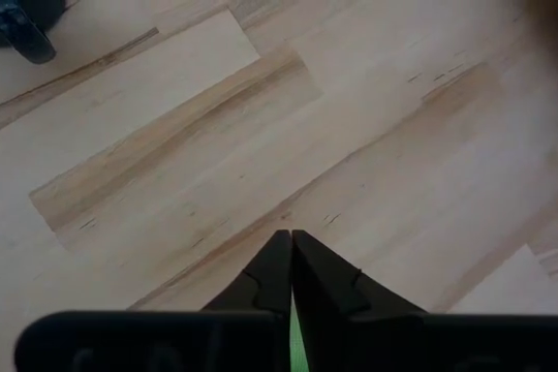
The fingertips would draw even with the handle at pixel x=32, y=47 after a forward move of 83 mm.
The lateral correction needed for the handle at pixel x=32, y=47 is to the left.
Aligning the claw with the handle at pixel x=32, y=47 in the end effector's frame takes 124 mm to the left and 66 mm up.
